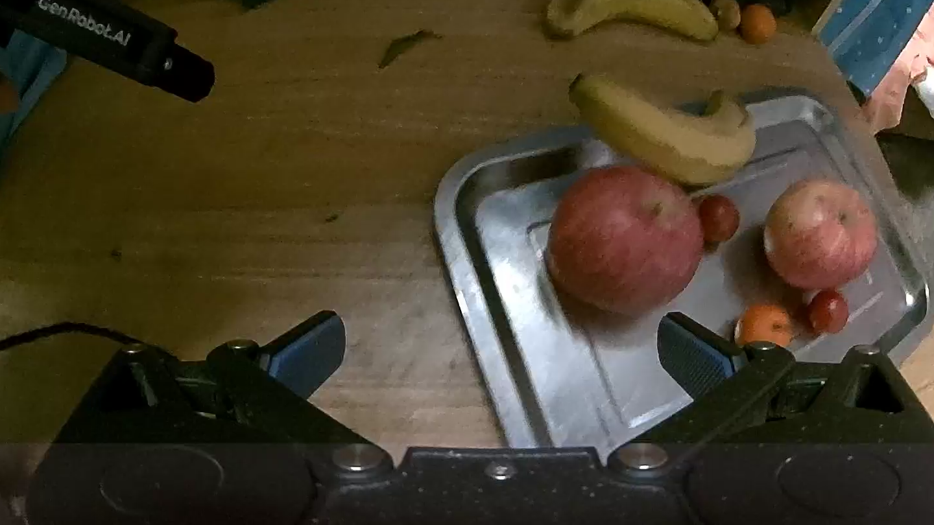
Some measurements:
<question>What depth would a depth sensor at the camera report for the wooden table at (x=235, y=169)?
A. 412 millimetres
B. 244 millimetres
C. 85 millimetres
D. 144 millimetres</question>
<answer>B</answer>
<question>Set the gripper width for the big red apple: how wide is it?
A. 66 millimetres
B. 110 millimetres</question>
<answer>A</answer>
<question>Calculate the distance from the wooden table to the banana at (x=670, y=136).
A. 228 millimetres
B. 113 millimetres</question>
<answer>A</answer>
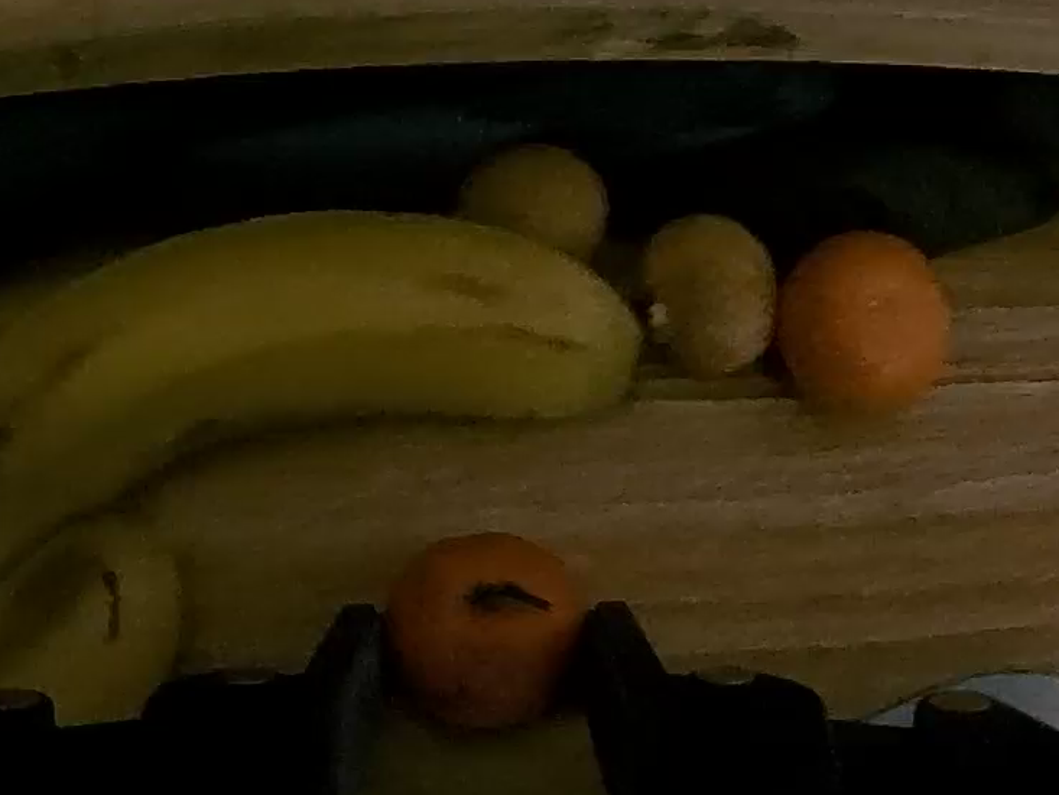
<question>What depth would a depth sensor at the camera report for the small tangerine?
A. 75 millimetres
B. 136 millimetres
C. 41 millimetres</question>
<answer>B</answer>
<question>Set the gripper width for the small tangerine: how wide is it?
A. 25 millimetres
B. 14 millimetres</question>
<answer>A</answer>
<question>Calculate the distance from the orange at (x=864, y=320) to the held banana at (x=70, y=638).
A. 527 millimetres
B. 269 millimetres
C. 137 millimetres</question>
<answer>C</answer>
